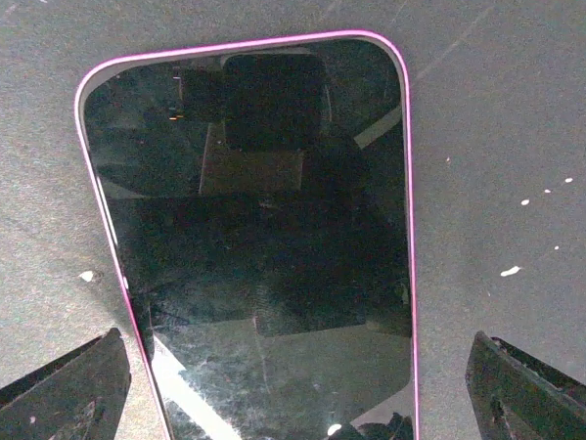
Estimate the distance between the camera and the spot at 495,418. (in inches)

3.2 inches

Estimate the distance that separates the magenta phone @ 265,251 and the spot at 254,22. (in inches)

2.1 inches

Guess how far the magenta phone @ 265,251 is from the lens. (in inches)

3.9 inches

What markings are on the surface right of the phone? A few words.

Small white specks and faint scratches

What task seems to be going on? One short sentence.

The gripper seems to be moving in to pick up a phone lying on a dark surface.

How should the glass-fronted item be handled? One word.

Gently

